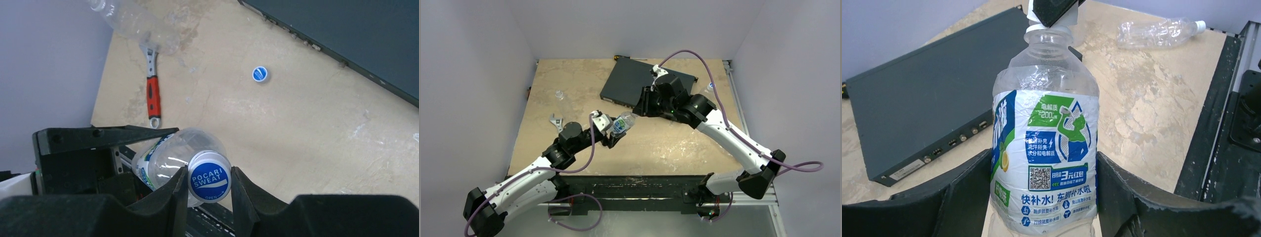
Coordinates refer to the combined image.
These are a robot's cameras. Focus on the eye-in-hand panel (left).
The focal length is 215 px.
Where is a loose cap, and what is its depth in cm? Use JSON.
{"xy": [259, 75], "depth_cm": 40.0}
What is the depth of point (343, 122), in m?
0.345
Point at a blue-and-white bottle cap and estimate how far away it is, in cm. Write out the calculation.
Pixel: (209, 182)
Edges: (209, 150), (209, 202)
Size in pixels = 202 - 150 = 52 px
Real size ≈ 3.2 cm
Distance from the camera = focal length × real size / size in pixels = 215 × 3.2 / 52 = 13.2 cm
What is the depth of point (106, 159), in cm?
25.0
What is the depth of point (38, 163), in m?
0.178
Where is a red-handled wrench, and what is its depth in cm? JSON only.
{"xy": [153, 93], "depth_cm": 53.0}
